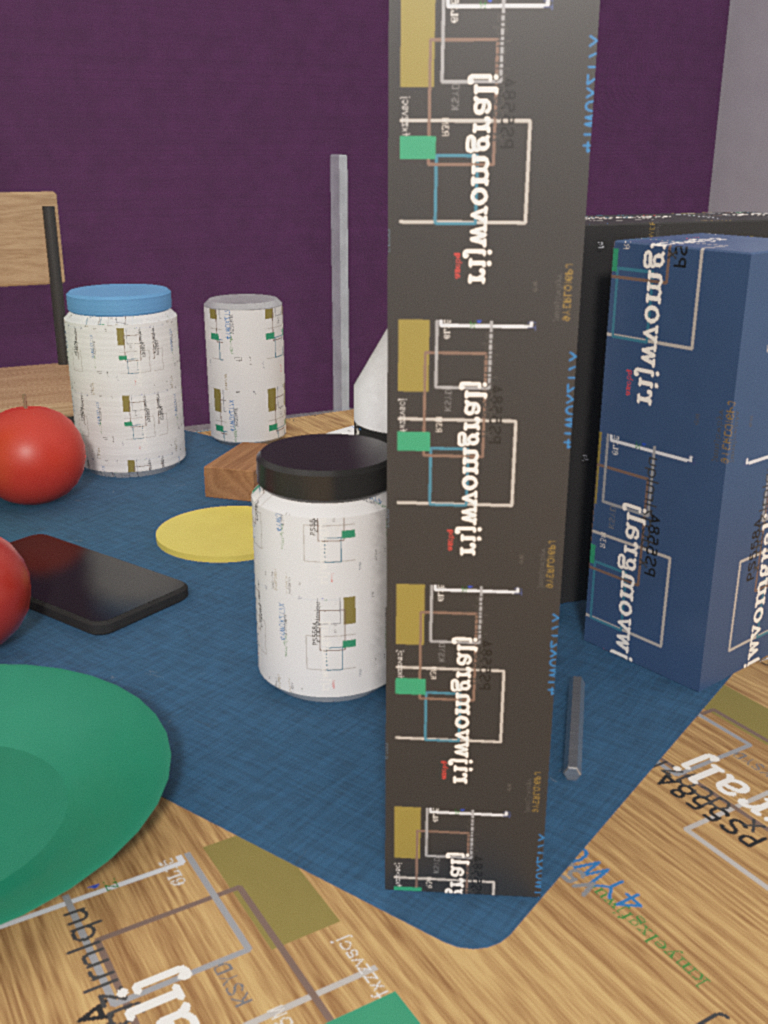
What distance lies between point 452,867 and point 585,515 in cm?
26.4

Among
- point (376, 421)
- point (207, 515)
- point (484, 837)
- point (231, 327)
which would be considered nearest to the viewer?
point (484, 837)

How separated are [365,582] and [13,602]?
18.4 cm

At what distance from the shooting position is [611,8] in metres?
3.901

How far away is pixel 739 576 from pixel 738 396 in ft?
0.303

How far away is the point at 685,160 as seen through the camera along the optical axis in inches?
167.63

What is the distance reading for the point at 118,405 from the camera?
784 mm

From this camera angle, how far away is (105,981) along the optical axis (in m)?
0.325

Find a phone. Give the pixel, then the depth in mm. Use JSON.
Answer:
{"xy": [92, 586], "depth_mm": 591}

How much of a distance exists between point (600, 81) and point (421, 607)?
13.465 ft

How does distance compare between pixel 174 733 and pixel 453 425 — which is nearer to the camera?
pixel 453 425

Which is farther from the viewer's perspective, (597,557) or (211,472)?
(211,472)

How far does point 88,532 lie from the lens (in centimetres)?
69.6

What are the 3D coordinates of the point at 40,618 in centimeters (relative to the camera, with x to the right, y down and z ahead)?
(-19.0, 5.9, 57.0)

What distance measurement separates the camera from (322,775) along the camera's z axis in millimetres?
430

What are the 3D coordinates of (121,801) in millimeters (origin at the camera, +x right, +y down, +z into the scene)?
(-99, 109, 389)

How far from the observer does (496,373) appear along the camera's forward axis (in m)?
0.299

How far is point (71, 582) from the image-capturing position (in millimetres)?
597

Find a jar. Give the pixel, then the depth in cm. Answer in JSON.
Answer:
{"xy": [321, 565], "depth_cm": 45.7}
